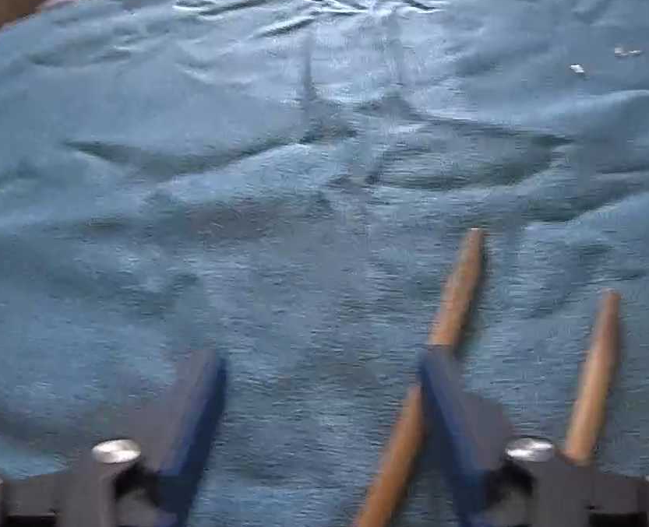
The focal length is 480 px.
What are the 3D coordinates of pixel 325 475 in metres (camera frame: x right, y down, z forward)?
(0.000, 0.058, 0.122)

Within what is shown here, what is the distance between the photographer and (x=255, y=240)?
16.5cm

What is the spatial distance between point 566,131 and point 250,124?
0.439ft

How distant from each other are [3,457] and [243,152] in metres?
0.149

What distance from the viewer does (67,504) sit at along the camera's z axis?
0.063 m

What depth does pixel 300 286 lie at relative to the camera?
6.05 inches

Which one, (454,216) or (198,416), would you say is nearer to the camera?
(198,416)

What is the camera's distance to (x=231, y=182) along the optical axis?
0.180 metres

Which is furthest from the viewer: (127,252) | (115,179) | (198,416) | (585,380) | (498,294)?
(115,179)

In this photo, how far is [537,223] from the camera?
0.511ft

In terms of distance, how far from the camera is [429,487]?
0.385ft

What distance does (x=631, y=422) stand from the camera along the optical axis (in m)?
0.117

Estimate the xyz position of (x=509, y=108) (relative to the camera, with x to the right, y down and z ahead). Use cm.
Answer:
(7.9, -6.5, 18.6)

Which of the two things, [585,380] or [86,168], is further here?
[86,168]

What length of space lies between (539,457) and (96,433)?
0.126 metres

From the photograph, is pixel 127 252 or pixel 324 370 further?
pixel 127 252

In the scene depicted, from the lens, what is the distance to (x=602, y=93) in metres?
0.187

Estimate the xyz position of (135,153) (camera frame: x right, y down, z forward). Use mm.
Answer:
(-83, -48, 195)

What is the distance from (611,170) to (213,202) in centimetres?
15.7

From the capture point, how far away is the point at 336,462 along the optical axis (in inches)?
4.87

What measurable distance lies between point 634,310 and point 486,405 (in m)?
0.079

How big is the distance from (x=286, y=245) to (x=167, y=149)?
0.076 metres

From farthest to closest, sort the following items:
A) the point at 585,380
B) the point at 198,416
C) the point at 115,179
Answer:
1. the point at 115,179
2. the point at 585,380
3. the point at 198,416
